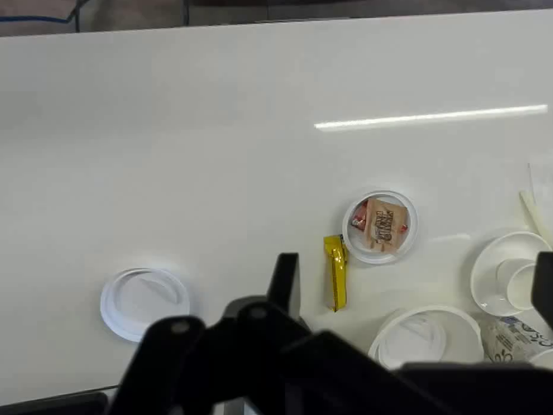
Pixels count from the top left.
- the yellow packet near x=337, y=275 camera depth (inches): 20.6
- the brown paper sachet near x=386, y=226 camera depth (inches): 20.0
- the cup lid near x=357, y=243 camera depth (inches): 21.0
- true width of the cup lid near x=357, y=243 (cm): 9.1
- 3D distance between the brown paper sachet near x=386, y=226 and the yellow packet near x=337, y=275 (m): 0.083
